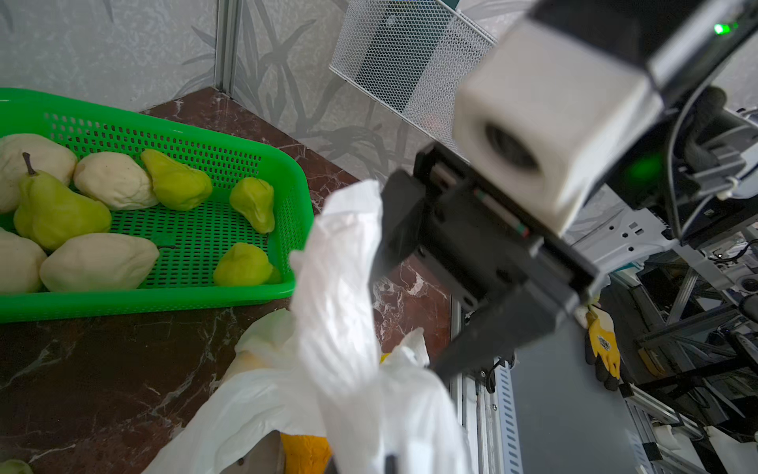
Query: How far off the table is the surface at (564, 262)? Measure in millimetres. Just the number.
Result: 345
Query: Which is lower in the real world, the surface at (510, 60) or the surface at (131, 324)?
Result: surface at (131, 324)
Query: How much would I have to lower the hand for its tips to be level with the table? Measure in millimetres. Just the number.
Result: 297
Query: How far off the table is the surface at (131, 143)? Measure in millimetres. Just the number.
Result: 67
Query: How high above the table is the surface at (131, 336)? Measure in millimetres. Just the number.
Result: 0
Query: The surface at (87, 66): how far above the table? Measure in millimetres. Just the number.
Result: 72
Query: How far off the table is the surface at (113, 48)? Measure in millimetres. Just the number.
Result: 90
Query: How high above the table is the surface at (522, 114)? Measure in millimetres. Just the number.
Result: 381
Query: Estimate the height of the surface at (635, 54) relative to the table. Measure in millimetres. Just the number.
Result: 399
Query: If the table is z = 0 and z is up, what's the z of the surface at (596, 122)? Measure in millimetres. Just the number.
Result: 388
